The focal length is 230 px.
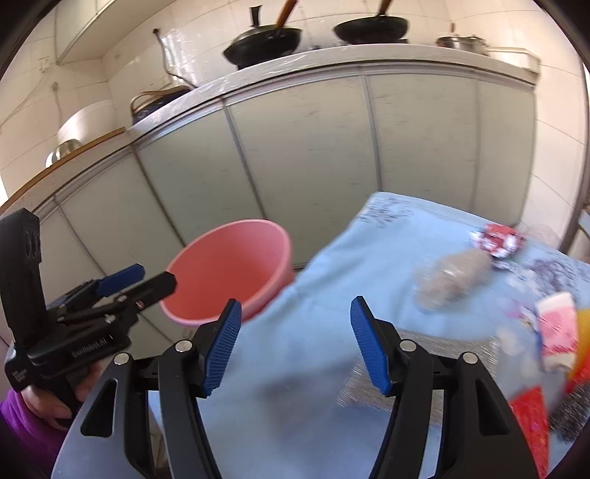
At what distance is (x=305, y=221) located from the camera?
78.1 centimetres

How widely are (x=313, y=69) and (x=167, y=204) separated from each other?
26.66 inches

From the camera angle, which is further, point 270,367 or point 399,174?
point 399,174

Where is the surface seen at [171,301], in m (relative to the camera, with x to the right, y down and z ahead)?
(-0.197, 0.093, 0.312)

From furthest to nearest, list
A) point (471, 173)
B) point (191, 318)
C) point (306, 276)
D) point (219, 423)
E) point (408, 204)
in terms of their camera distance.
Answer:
point (471, 173), point (191, 318), point (408, 204), point (306, 276), point (219, 423)

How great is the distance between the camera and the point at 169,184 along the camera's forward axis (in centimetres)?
69.9

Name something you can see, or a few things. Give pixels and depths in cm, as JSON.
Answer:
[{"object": "cabinets", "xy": [313, 155], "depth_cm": 63.3}, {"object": "pink bucket", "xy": [229, 273], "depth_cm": 45.1}]

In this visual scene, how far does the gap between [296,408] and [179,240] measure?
0.849m

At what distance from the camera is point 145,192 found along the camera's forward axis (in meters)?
0.672

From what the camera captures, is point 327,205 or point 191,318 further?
point 327,205

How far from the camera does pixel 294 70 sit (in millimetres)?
468

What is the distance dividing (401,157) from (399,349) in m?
0.684

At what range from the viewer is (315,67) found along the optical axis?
0.467 m

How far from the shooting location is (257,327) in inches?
8.91

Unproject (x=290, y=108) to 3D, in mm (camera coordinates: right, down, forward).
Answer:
(-14, -372, 548)

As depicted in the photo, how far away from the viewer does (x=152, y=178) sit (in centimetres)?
68.3

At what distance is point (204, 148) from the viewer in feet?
2.044

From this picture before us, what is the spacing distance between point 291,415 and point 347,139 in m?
0.647
